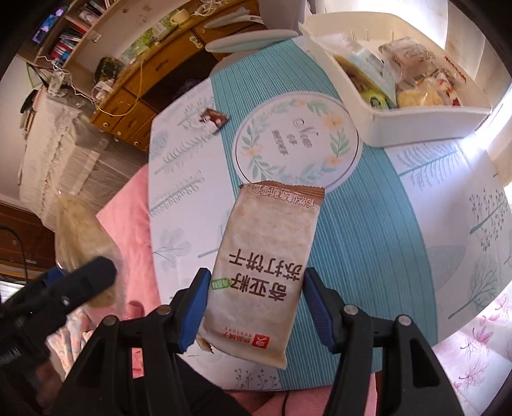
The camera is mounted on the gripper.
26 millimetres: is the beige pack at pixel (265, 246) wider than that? Yes.
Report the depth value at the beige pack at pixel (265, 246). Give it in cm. Around 11.5 centimetres.
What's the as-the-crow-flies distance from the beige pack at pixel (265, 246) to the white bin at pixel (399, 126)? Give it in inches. Around 7.6 inches.
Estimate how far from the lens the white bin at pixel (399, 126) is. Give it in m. Around 0.151 metres.
